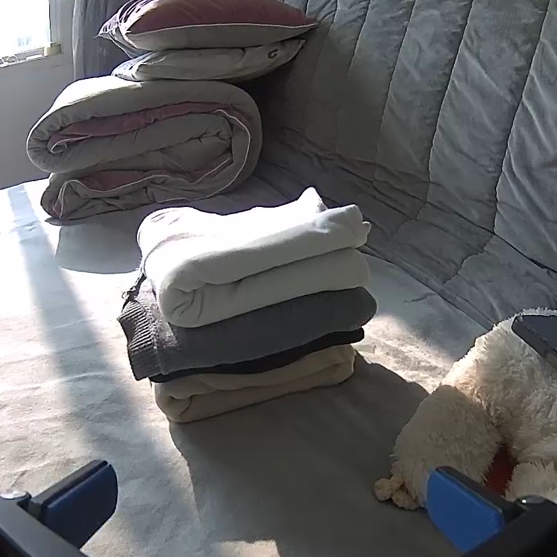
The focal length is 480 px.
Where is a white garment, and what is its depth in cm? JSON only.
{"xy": [211, 267], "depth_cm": 35.2}
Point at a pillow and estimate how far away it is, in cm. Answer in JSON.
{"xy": [176, 19], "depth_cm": 79.7}
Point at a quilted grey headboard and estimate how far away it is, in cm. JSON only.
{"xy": [550, 112], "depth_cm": 42.6}
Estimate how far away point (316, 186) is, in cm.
87.5
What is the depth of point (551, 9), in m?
0.395
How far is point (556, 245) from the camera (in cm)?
45.3
